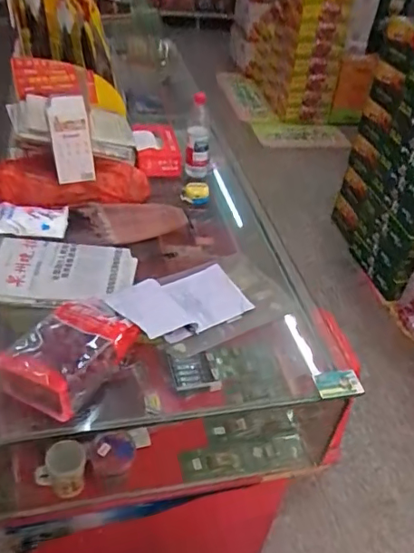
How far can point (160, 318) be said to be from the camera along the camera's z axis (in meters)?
1.027

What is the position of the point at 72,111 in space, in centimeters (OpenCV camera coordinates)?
(-30.0, -36.9, 115.6)

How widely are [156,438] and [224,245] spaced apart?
28.82 inches

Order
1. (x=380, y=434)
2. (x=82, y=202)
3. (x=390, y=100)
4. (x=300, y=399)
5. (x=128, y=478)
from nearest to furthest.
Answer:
(x=300, y=399) < (x=128, y=478) < (x=82, y=202) < (x=380, y=434) < (x=390, y=100)

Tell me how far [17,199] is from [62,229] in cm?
16.5

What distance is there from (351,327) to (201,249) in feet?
3.201

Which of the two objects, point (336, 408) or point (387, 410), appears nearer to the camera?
point (336, 408)

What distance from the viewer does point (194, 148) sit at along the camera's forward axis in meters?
1.433

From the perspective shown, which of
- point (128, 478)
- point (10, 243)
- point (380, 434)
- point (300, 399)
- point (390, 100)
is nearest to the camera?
point (300, 399)

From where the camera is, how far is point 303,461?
3.476ft

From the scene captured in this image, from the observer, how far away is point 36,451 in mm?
937

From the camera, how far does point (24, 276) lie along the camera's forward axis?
1.036 meters

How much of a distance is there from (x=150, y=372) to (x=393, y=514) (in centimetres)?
94.3

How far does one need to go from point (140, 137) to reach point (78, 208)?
34.9 centimetres

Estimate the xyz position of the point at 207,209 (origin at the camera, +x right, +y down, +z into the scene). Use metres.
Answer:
(0.000, -0.212, 1.628)

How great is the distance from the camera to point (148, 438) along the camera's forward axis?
3.370 ft

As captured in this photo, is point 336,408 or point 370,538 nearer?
point 336,408

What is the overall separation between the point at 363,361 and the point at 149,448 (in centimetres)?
124.7

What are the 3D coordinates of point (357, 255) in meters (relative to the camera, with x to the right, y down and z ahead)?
(0.719, -0.101, 2.414)

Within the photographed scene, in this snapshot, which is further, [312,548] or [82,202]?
[312,548]

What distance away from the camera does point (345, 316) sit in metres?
2.252

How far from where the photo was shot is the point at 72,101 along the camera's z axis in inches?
45.27

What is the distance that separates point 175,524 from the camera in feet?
4.435
